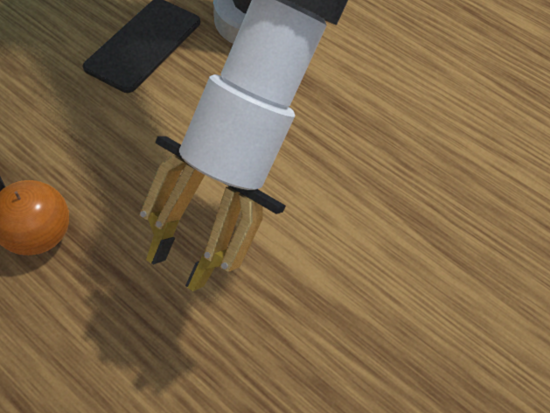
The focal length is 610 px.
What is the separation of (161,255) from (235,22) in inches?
14.28

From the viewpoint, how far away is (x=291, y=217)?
618 mm

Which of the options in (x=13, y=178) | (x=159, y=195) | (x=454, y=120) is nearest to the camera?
(x=159, y=195)

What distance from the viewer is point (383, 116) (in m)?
0.696

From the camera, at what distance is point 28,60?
2.334 feet

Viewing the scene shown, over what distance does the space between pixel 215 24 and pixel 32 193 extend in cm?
33.0

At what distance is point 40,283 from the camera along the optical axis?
1.853ft

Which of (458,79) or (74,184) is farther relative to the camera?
(458,79)

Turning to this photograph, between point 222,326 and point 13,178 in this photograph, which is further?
point 13,178

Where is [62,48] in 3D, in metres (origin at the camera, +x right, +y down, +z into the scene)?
(-0.252, -0.187, 0.725)

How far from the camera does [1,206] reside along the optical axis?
21.08 inches

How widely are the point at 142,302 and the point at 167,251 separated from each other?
119 millimetres

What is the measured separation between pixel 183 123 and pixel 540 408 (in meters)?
0.449

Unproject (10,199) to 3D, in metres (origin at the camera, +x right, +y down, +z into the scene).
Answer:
(-0.232, -0.006, 0.537)

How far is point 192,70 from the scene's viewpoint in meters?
0.718

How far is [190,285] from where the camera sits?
1.453ft

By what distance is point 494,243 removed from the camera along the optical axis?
2.018 feet
